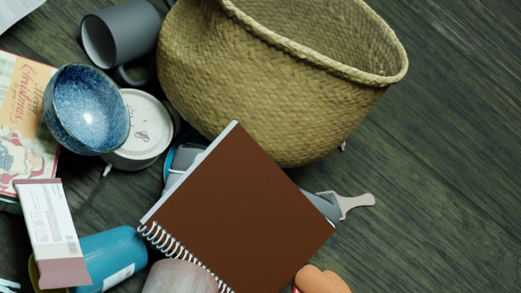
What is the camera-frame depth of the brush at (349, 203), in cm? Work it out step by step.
Edges: (315, 194), (375, 197)
Physical span across the view ≈ 9.1 cm
Span in pixels = √((375 − 315)² + (197 − 194)²) = 60 px
Focal length ≈ 720 px
Distance from the camera = focal length × physical span / span in pixels = 720 × 9.1 / 60 = 109.2 cm
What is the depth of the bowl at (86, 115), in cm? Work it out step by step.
Edges: (86, 64), (86, 155)
Physical span across the view ≈ 11.0 cm
Span in pixels = 155 − 64 = 91 px
Distance from the camera = focal length × physical span / span in pixels = 720 × 11.0 / 91 = 87.0 cm
